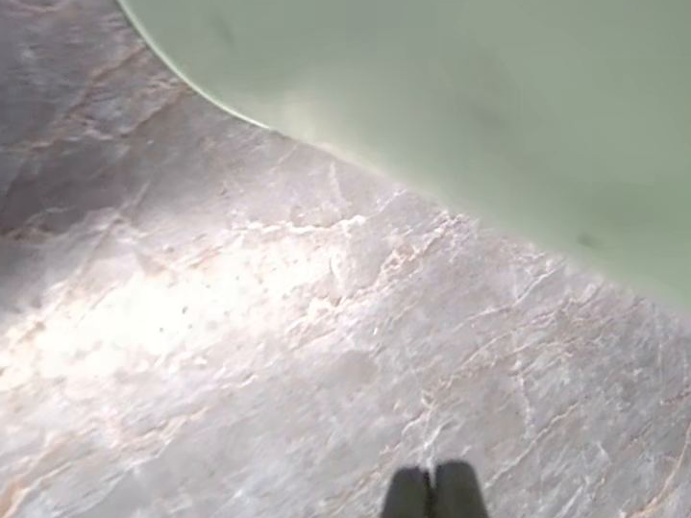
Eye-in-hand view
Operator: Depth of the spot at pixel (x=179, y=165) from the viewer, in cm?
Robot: About 13 cm from the camera.
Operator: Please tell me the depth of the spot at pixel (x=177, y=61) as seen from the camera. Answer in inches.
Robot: Close to 5 in.
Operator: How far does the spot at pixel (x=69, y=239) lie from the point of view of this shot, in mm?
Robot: Maybe 128 mm.
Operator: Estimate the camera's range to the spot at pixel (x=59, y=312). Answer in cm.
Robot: Roughly 13 cm.
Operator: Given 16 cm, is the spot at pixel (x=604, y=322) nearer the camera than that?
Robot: No.
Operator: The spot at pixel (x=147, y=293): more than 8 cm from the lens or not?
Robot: Yes.
